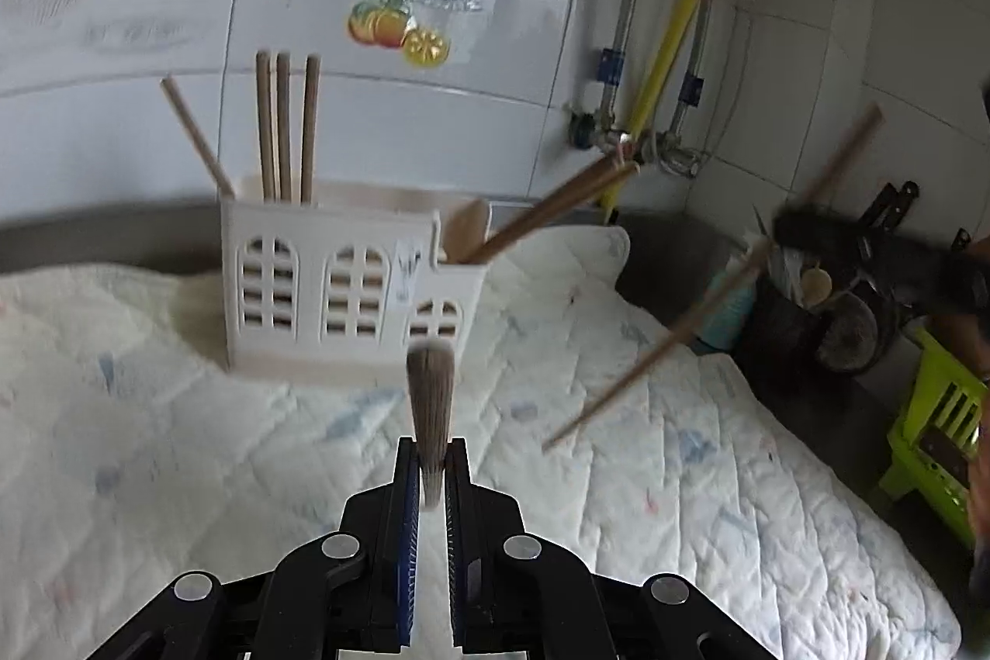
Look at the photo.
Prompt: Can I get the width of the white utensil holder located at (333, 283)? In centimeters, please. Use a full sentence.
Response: The real width of the white utensil holder located at (333, 283) is roughly 18.6 centimeters.

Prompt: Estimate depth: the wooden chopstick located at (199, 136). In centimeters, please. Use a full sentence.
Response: The wooden chopstick located at (199, 136) lies at roughly 25.2 centimeters from the camera.

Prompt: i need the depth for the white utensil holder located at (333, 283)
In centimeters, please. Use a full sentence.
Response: The camera sees the white utensil holder located at (333, 283) at a depth of 32.1 centimeters.

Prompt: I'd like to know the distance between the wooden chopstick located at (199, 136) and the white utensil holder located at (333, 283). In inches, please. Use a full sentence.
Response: Measured point to point, the wooden chopstick located at (199, 136) and the white utensil holder located at (333, 283) are 5.3 inches apart.

